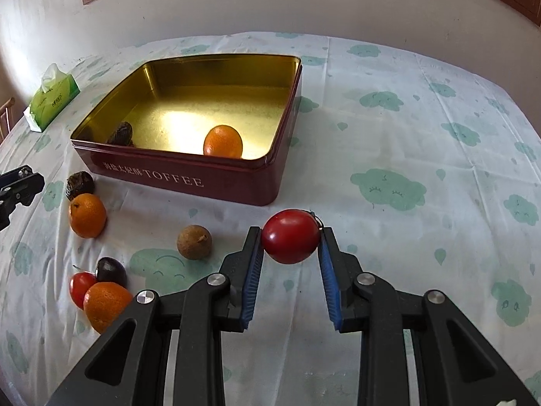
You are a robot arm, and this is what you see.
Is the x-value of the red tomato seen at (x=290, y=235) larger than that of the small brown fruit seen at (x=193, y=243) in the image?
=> yes
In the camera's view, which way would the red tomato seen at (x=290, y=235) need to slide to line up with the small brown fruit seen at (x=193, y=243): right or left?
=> left
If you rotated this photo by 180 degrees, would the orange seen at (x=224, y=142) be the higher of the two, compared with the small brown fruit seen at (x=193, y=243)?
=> no
